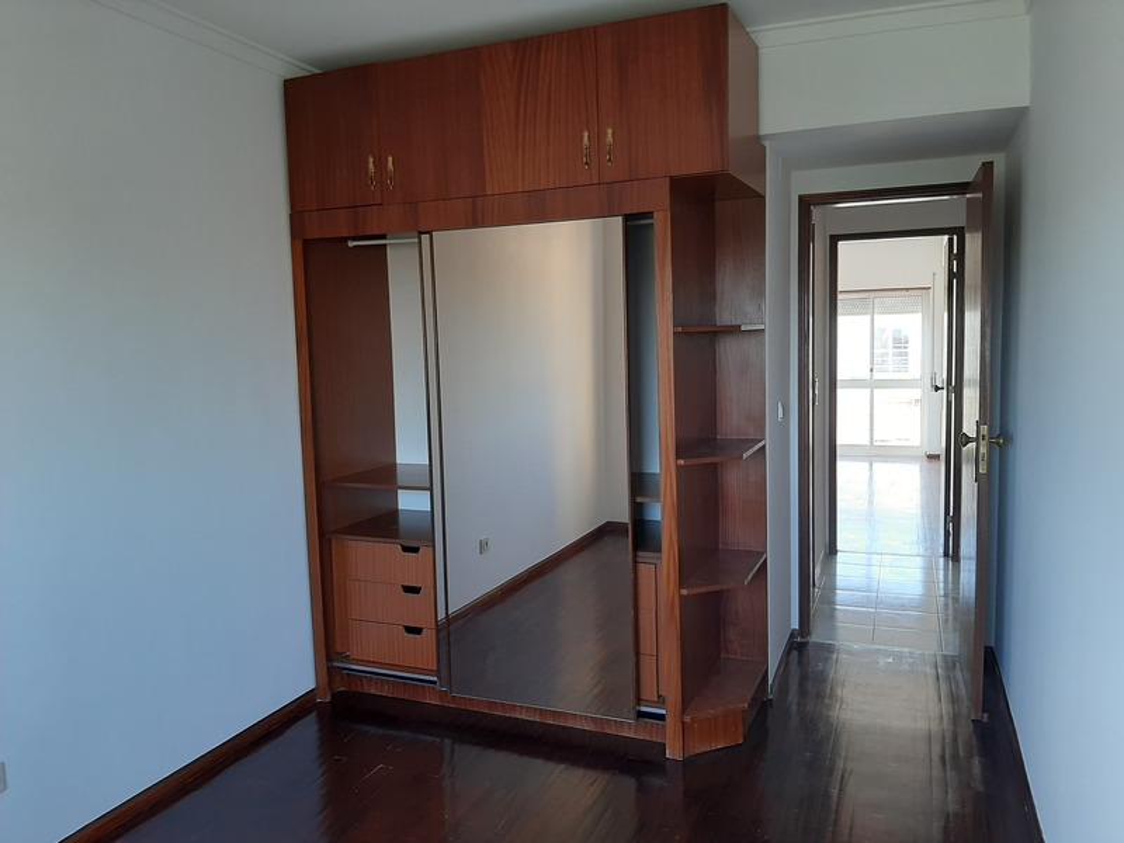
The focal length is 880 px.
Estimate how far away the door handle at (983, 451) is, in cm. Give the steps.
Opposite edges: (1003, 434), (976, 473)
Physical span ≈ 17.2 cm
Apparent span = √((1003 - 976)² + (473 - 434)²) = 47 px
Depth = focal length × physical span / apparent span = 880 × 17.2 / 47 = 322.0 cm
